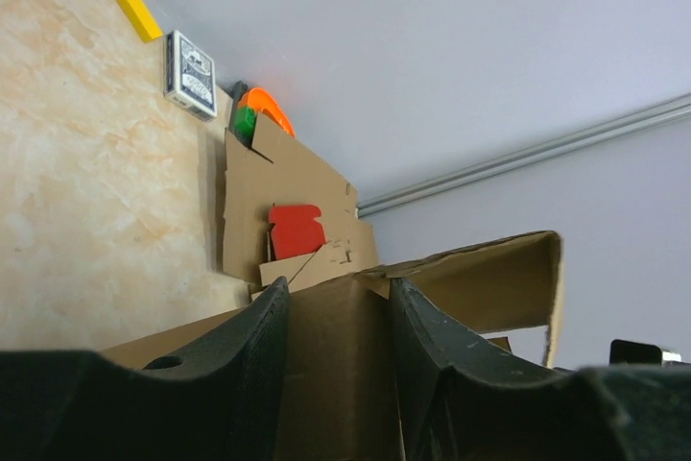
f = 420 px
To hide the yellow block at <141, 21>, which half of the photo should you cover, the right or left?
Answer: left
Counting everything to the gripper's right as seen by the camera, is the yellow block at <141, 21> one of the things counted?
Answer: no
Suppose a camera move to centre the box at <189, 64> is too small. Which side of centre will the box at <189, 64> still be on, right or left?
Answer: left
